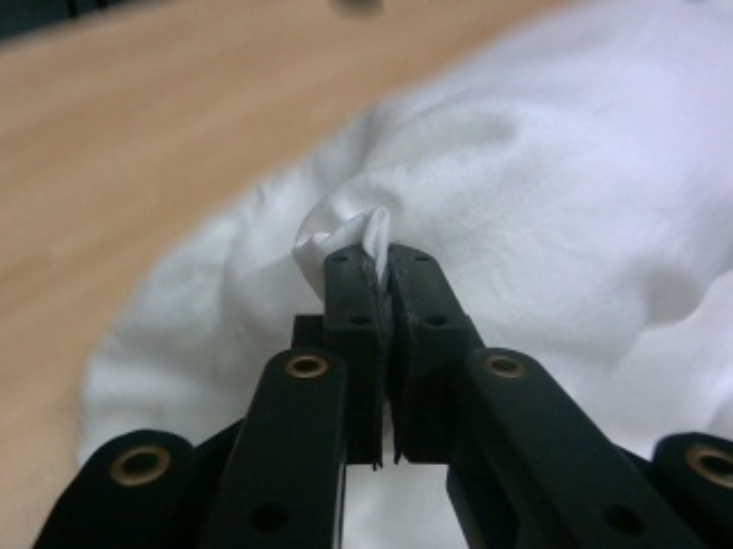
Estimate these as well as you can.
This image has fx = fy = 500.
1. Is pixel <301, 131> less than 20 inches out from the lens? (yes/no)
yes
2. which one closer to camera, pixel <411, 303> or pixel <713, 515>?
pixel <713, 515>
3. Find which of pixel <489, 495> and pixel <200, 138> lies farther from the camera.
pixel <200, 138>
4. What depth does the camera see pixel <1, 177> at in inches?
10.4
5. What depth would a depth sensor at the camera report for pixel <207, 216> in inches?
10.3
